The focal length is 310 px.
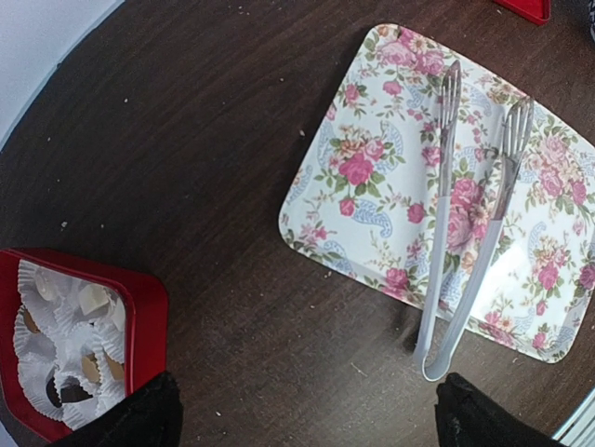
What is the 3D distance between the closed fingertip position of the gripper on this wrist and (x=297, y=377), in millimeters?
159

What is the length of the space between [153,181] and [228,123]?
8.2 centimetres

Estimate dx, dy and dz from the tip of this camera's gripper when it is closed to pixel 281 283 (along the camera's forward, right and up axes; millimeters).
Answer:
(147, -20, 14)

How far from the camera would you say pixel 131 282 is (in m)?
0.209

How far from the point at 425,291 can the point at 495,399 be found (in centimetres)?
13.8

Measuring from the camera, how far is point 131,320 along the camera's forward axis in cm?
19.0

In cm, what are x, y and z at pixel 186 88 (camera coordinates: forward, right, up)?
(24.9, -10.8, 13.1)

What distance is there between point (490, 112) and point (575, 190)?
118mm

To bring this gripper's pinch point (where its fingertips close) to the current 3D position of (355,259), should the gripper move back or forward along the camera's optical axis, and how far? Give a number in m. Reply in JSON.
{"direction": "forward", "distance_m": 0.141}

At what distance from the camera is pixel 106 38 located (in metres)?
0.258

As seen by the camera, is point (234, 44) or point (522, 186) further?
point (234, 44)

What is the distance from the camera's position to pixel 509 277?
22.7 centimetres

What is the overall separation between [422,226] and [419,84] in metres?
0.122

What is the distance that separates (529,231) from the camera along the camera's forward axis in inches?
8.94

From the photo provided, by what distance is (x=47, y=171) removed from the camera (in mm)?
256

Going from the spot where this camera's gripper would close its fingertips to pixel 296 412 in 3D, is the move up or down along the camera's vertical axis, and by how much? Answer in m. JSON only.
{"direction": "down", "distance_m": 0.098}

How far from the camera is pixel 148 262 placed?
24.7 centimetres

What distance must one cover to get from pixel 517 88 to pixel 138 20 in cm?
40.1

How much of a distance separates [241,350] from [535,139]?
0.324 meters

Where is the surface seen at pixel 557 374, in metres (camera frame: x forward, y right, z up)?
(0.224, 0.255, -0.143)

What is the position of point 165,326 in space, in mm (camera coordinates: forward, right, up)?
(240, -119, -79)

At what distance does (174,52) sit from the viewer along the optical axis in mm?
252

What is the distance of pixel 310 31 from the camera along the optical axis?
24.5 cm
